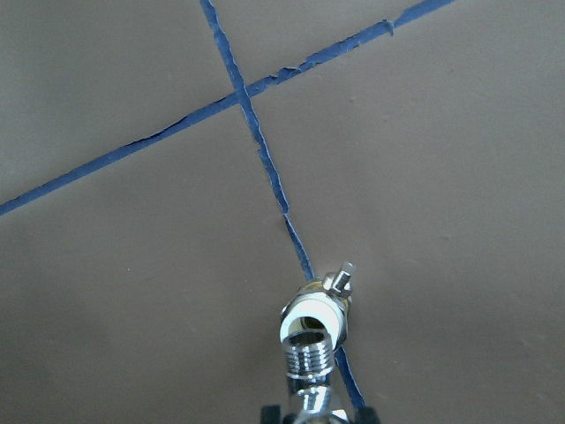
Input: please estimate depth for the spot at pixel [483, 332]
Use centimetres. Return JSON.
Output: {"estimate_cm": 30}
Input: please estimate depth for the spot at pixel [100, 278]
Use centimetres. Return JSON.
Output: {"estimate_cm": 37}
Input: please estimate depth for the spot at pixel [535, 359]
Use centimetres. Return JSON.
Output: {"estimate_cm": 29}
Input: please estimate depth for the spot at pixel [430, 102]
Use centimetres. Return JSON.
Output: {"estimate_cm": 30}
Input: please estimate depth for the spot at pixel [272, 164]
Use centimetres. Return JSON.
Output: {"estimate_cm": 33}
